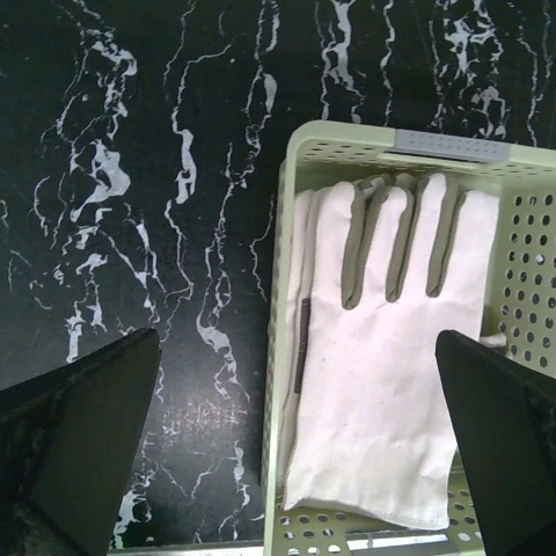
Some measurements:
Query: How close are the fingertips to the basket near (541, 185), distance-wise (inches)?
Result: 10.8 inches.
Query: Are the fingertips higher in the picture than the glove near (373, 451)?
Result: Yes.
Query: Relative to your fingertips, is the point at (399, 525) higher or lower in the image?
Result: Lower.
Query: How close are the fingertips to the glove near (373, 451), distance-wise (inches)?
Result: 9.1 inches.
